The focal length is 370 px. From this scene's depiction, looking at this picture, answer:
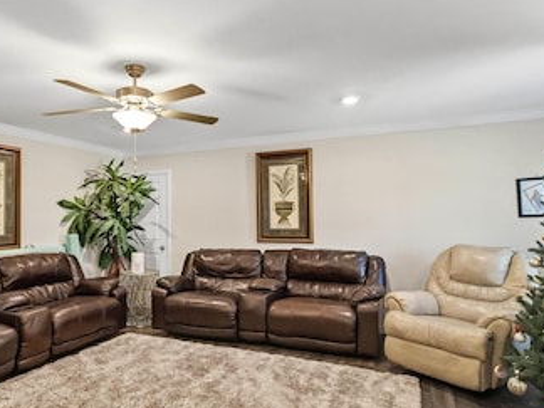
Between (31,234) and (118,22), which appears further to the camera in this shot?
(31,234)

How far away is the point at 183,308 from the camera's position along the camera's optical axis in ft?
13.9

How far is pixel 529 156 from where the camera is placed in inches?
165

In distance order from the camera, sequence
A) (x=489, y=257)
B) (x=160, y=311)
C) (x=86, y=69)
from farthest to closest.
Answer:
(x=160, y=311) → (x=489, y=257) → (x=86, y=69)

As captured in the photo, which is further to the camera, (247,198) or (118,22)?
(247,198)

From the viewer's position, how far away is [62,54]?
2.40 meters

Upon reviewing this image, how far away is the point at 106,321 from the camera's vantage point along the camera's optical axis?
3.98m

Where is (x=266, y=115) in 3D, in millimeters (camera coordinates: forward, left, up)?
(4074, 101, 965)

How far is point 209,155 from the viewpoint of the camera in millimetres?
5477

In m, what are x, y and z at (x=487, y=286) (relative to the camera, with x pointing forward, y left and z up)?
(3.67, -2.02, -0.79)

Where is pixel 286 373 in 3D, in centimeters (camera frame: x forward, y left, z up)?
(323, -10, -150)

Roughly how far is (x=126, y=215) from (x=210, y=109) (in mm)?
2148

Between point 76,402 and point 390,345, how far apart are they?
2.63 meters

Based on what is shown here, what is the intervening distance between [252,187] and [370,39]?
10.1ft

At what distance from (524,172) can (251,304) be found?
3277 millimetres

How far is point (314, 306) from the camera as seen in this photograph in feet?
12.8

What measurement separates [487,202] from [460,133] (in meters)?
0.83

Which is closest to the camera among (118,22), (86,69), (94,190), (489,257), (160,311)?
(118,22)

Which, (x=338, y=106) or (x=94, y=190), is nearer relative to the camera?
(x=338, y=106)

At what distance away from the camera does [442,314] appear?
375 cm

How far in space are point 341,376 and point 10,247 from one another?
4.00 m

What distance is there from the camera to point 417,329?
3.18 metres

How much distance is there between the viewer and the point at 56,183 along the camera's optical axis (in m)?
4.86
